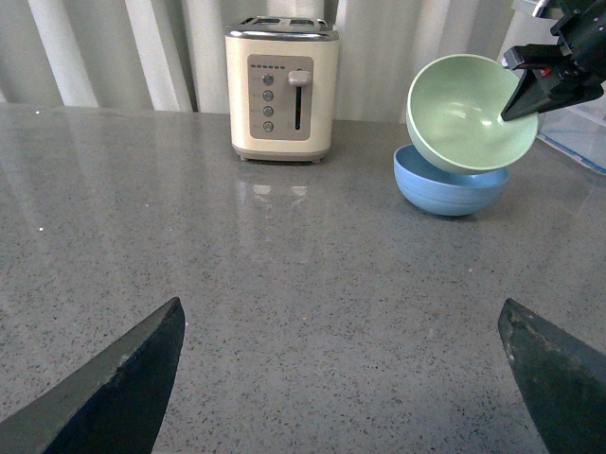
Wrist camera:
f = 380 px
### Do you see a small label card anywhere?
no

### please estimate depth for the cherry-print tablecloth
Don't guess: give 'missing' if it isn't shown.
missing

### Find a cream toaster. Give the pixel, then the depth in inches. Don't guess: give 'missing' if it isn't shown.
(280, 91), 19.5 inches

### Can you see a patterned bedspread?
no

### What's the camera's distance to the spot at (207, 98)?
30.5 inches

